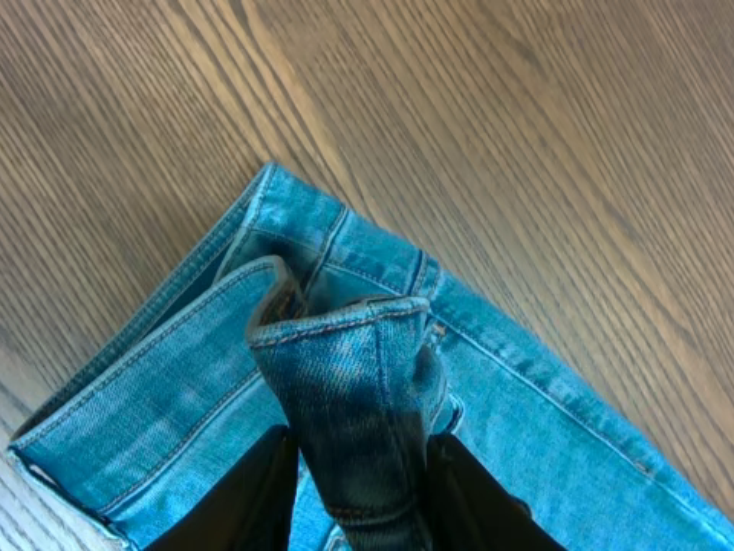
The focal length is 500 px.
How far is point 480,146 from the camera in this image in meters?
0.258

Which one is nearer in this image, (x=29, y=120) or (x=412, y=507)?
(x=412, y=507)

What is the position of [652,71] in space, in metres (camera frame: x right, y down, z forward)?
(0.165, -0.118, 0.286)

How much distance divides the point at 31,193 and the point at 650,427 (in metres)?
0.330

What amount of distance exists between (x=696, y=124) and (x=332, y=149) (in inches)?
8.64

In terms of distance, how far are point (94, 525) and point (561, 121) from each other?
0.969 ft

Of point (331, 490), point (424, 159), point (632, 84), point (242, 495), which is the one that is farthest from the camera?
point (632, 84)

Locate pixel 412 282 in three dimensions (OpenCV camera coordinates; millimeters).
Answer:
(21, 3, 237)

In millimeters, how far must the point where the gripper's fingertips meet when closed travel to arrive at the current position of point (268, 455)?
22

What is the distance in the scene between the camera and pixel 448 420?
0.242 m

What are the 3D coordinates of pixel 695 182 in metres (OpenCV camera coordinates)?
(0.192, -0.054, 0.289)

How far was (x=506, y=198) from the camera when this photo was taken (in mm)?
260

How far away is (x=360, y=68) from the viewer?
0.801ft

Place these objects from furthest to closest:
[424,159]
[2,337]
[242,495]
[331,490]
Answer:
[424,159]
[2,337]
[331,490]
[242,495]

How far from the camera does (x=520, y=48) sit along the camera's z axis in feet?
0.872

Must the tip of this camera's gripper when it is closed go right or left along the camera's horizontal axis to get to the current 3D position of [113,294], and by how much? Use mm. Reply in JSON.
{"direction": "left", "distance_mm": 108}

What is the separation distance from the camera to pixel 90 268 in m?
0.213

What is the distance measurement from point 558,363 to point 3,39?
0.296 meters

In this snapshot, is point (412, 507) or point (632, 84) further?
point (632, 84)

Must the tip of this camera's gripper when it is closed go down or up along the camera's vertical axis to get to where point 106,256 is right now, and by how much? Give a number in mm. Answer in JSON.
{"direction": "up", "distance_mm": 42}

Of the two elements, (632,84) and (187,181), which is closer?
(187,181)

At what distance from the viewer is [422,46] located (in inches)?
9.95

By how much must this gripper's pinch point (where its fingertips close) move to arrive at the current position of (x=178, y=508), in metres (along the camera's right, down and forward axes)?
(-0.076, 0.061, 0.106)

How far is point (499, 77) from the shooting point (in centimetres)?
26.2

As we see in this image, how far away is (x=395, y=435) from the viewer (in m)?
0.084

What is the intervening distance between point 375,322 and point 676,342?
0.268 m

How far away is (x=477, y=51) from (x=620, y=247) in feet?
0.433
